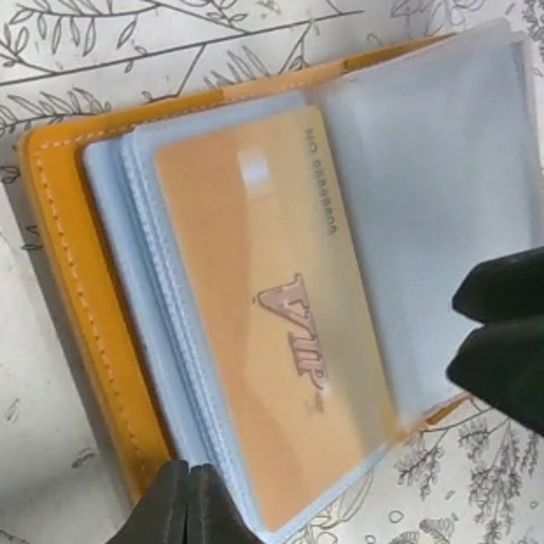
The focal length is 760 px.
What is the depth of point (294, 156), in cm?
17.1
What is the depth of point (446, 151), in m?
0.21
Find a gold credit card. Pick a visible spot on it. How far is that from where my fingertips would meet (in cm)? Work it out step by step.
Where the fingertips would meet: pixel (190, 478), depth ≈ 14.9 cm
Gold credit card: pixel (251, 191), depth ≈ 16.1 cm
Ahead = object depth − fingertip depth = 16.1 − 14.9 = 1.2 cm
Right of the fingertips ≈ 1.3 cm
Down from the fingertips ≈ -6.0 cm
Distance = √(ahead² + right² + down²) = √(1.2² + 1.3² + (-6.0)²) = 6.3 cm
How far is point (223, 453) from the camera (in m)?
0.16
